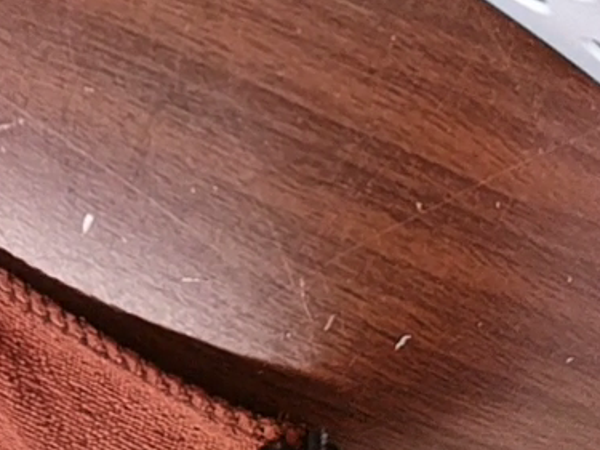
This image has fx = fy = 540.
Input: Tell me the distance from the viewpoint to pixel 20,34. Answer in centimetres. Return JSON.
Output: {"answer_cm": 9.2}
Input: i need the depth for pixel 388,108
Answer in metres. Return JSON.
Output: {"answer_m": 0.086}
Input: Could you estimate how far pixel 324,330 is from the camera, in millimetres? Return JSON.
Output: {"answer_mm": 97}
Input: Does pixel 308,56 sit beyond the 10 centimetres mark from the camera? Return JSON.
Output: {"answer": false}
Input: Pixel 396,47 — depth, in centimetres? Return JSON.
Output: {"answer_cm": 8.3}
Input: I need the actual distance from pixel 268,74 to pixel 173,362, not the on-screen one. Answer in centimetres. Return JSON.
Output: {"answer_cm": 5.8}
